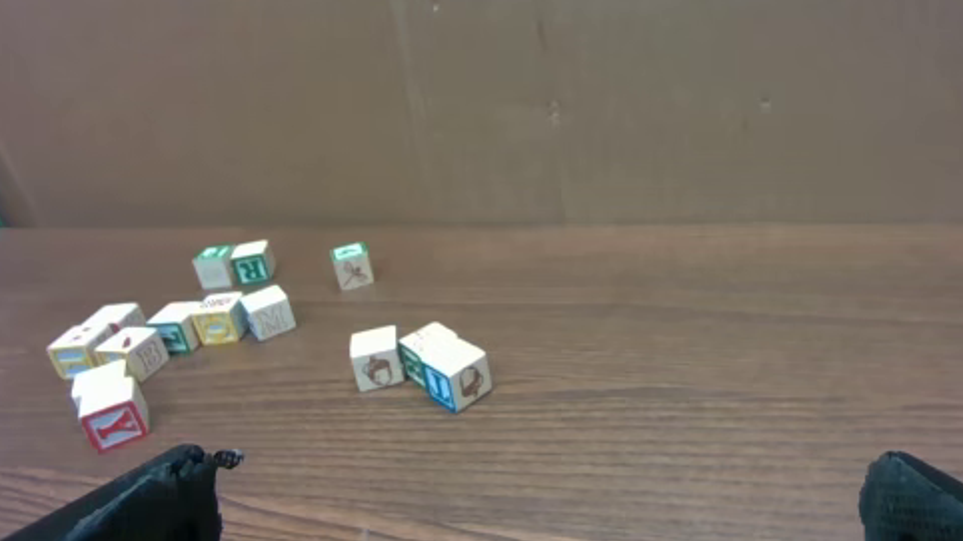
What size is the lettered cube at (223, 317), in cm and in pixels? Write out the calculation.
Physical span ≈ 3.8 cm
Opposite edges: (195, 321), (244, 315)
Span in pixels = √((244 − 195)² + (321 − 315)²) = 49 px
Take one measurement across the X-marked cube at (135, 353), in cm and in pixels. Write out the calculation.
Physical span ≈ 3.9 cm
Opposite edges: (119, 333), (151, 373)
Span in pixels = √((151 − 119)² + (373 − 333)²) = 51 px
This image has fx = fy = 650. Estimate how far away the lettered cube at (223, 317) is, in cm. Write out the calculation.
Depth = focal length × physical span / span in pixels = 650 × 3.8 / 49 = 50.4 cm
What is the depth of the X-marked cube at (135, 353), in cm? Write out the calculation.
Depth = focal length × physical span / span in pixels = 650 × 3.9 / 51 = 49.7 cm
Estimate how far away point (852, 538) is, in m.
0.29
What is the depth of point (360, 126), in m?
0.67
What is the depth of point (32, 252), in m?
0.76
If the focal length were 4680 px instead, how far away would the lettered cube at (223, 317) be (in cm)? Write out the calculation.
Depth = focal length × physical span / span in pixels = 4680 × 3.8 / 49 = 362.9 cm
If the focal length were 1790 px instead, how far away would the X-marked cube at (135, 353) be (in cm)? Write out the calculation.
Depth = focal length × physical span / span in pixels = 1790 × 3.9 / 51 = 136.9 cm
